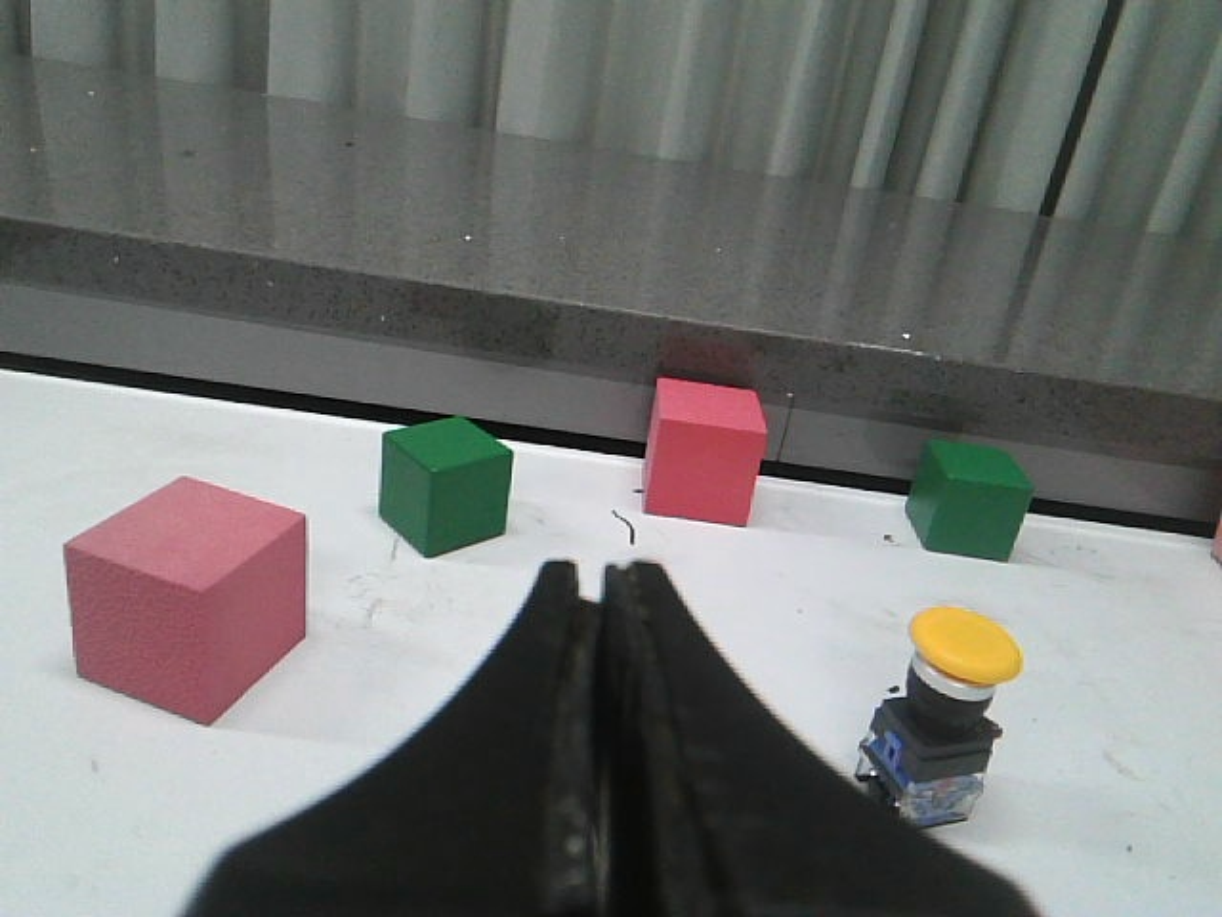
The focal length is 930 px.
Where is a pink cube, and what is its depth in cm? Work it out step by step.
Pixel: (188, 581)
Opposite edges: (65, 558), (302, 634)
Size in pixels = sqrt((302 - 65)^2 + (634 - 558)^2) = 249 px
Actual size ≈ 9.2 cm
Depth = focal length * actual size / size in pixels = 930 * 9.2 / 249 = 34.4 cm
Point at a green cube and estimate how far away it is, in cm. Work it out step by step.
Pixel: (447, 472)
Opposite edges: (441, 553), (449, 420)
Size in pixels = sqrt((449 - 441)^2 + (553 - 420)^2) = 133 px
Actual size ≈ 6.9 cm
Depth = focal length * actual size / size in pixels = 930 * 6.9 / 133 = 48.2 cm
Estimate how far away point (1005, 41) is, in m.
1.097
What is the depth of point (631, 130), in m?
1.152
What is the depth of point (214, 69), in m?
1.129
